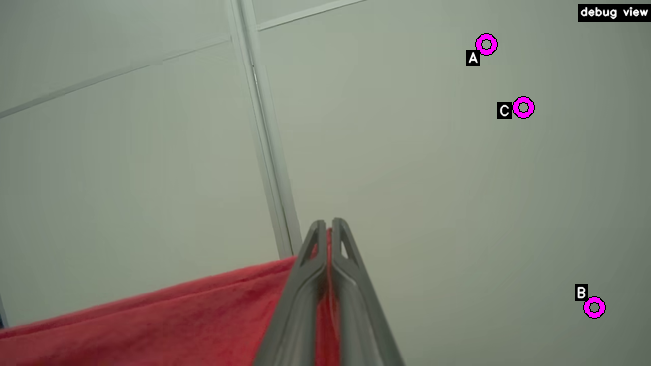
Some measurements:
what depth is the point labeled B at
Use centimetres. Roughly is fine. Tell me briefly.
About 55 cm.
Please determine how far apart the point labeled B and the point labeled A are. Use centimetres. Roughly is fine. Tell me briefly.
About 67 cm.
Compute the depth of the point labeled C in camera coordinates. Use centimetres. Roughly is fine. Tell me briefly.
Estimated at 57 cm.
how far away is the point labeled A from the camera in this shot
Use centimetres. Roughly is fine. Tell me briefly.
Roughly 57 cm from the viewpoint.
